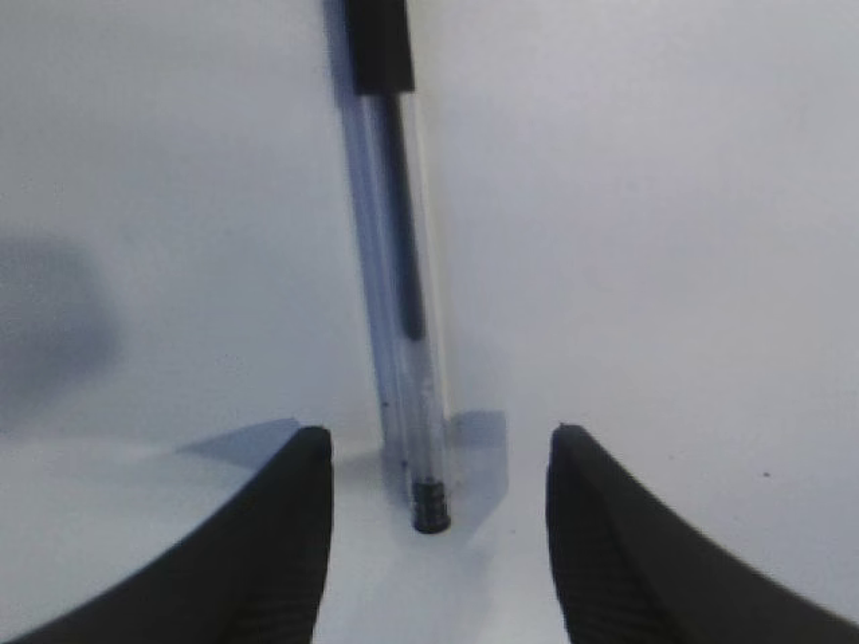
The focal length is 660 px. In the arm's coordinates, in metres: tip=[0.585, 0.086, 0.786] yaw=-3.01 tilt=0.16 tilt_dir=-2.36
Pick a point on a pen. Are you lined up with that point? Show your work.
Pen: pixel (377, 23)
Spot straight below the gripper: (434, 442)
Error right in the picture ≈ -0.010 m
Error up in the picture ≈ 0.077 m
Picture right, in the arm's axes = (cos(yaw), sin(yaw)) = (cos(-3.01), sin(-3.01)) = (-0.991, -0.131)
Picture up, in the arm's axes = (-sin(yaw), cos(yaw)) = (0.131, -0.991)
Move = error right * picture right + error up * picture up = -0.010 * (-0.991, -0.131) + 0.077 * (0.131, -0.991) = (0.020, -0.075) m
Target = tip + move = (0.585, 0.086) + (0.020, -0.075) = (0.605, 0.011) m
Length of the move = sqrt(0.020^2 + (-0.075)^2) = 0.078 m
Lined up (within 0.02 m)? 0.078 >= 0.02, so no
